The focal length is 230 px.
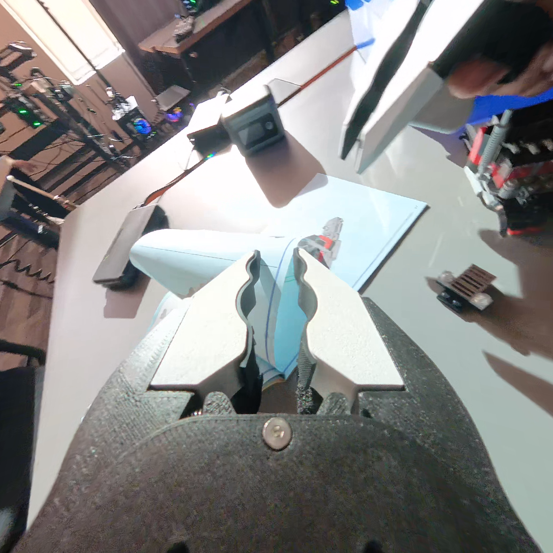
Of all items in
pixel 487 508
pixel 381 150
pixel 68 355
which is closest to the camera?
pixel 487 508

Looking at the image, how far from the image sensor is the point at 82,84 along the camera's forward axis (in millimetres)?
2578

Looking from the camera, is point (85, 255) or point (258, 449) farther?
point (85, 255)

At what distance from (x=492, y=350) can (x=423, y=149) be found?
0.662ft

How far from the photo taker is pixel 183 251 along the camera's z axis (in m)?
0.16

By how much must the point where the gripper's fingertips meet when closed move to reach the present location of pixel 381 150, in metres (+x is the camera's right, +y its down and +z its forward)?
(0.071, -0.070, 0.006)

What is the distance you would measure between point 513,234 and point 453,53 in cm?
12.5

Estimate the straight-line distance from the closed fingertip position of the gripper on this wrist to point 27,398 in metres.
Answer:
0.94

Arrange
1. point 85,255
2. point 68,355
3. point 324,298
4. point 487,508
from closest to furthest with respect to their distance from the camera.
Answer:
point 487,508, point 324,298, point 68,355, point 85,255

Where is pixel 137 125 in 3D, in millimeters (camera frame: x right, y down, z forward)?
(-1313, -1430, 2192)

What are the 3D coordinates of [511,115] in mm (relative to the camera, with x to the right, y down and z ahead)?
(156, -106, 154)

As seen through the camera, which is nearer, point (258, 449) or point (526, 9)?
point (258, 449)

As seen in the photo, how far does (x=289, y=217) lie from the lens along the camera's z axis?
0.26 m

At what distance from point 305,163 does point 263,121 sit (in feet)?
0.28

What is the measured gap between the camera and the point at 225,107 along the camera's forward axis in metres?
0.32

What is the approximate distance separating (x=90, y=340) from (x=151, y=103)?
3.57m

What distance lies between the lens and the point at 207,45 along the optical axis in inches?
63.39

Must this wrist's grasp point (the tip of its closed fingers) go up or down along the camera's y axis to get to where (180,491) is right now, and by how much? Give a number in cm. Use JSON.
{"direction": "down", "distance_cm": 5.5}

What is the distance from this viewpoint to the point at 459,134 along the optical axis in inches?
9.19

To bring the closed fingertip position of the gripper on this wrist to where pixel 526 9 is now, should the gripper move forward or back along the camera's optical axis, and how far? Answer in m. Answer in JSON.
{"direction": "back", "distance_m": 0.048}

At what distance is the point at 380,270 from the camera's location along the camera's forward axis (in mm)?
194

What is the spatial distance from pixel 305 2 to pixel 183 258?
2.74 meters

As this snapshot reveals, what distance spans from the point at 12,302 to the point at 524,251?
11.050 feet

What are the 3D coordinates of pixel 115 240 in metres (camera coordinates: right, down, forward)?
(-0.228, -0.050, 0.328)

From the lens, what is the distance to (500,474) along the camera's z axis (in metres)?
0.12

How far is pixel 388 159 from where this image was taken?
0.820 ft

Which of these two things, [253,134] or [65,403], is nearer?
[65,403]
